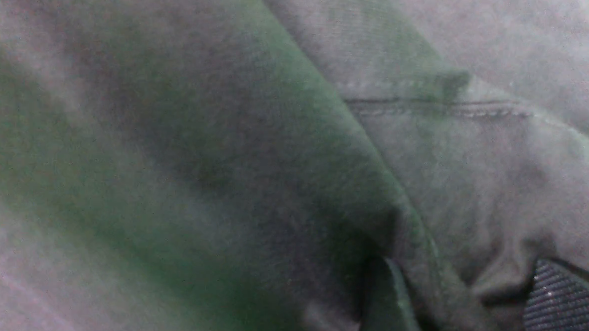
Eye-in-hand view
(1) How far is the point at (561, 145) from where the picture was taken? [mm] Roughly is fine.
Solution: about 119mm
(2) Checking: how far is the point at (50, 268) from my camera right now? [mm] Roughly is fine.
Solution: about 104mm
(3) distance from camera to the point at (209, 291)? [mm] Roughly is fine.
Solution: about 113mm
(4) In the actual world, the point at (149, 180) is how far from the point at (273, 268)? [mm] Roughly is fine.
Solution: about 38mm
(5) What's the distance to the point at (202, 306) from the camera position? [mm] Roughly is fine.
Solution: about 112mm
(6) The point at (273, 268) — depth? [mm] Roughly is fine.
Solution: about 116mm
